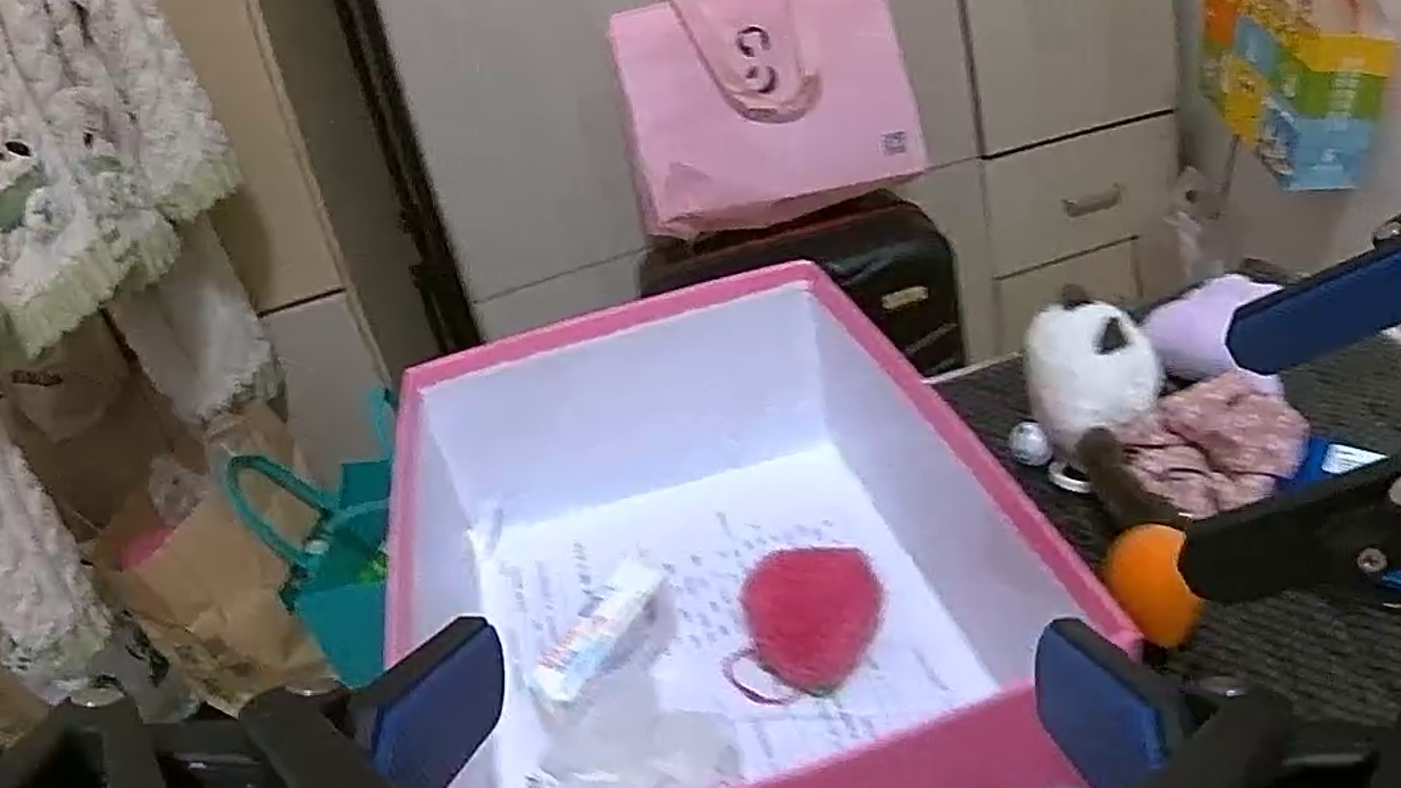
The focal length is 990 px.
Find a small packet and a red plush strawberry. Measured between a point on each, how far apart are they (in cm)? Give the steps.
Small packet: pixel (603, 631), depth ≈ 37.6 cm
Red plush strawberry: pixel (811, 617), depth ≈ 38.5 cm
Gap in the image plane ≈ 8.2 cm
Depth gap = 38.5 − 37.6 = 0.9 cm
Straight-line distance = √(gap in the image plane² + depth gap²) = √(8.2² + 0.9²) = 8.2 cm
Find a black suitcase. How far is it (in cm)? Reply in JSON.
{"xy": [907, 286], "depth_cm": 108.7}
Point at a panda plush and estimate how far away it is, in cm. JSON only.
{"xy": [1086, 366], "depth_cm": 45.8}
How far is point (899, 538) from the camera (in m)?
0.448
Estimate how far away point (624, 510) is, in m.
0.510
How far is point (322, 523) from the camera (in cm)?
115.3
